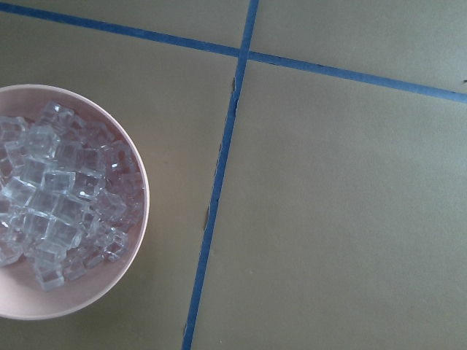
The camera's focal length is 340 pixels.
the ice at 59,181 physical width:
1.1 inches
the ice at 59,181 range from camera:
12.7 inches
